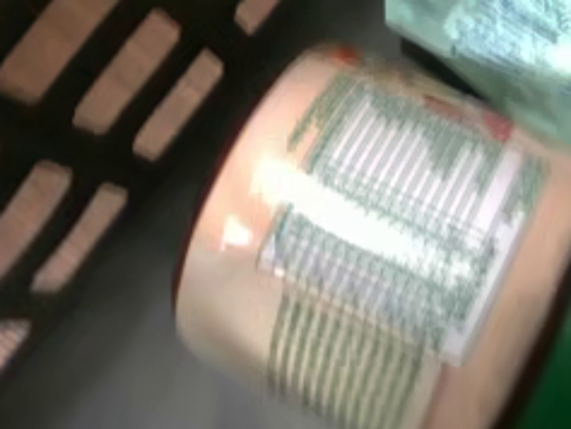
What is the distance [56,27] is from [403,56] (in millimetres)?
86

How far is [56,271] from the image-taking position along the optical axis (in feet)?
0.59

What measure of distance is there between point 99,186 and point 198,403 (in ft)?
0.19

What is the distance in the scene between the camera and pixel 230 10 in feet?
0.55

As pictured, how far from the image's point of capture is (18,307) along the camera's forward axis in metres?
0.18

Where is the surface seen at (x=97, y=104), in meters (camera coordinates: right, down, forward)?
(-0.035, -0.021, 0.155)

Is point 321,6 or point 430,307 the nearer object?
point 430,307

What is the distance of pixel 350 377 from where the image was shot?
4.93 inches

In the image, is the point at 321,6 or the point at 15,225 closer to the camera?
the point at 15,225

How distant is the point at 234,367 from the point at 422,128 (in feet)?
0.17

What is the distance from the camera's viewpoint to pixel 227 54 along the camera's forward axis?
0.18 metres

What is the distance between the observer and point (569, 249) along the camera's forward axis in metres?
0.12

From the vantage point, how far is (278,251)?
125mm

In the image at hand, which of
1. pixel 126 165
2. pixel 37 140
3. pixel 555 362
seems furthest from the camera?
pixel 126 165

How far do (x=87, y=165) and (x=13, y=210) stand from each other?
17mm

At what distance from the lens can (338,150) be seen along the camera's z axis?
4.93 inches

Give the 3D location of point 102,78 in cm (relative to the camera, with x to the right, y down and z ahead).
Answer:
(-3.3, -2.6, 15.1)

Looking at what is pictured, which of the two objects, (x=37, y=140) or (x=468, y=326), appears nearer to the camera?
(x=468, y=326)

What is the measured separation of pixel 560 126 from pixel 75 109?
9.8 cm

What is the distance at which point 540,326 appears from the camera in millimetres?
114

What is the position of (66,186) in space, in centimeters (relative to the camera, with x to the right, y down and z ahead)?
(-4.3, -0.6, 16.3)

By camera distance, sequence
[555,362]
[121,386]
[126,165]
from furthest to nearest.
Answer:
1. [121,386]
2. [126,165]
3. [555,362]

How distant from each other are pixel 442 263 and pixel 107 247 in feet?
0.32
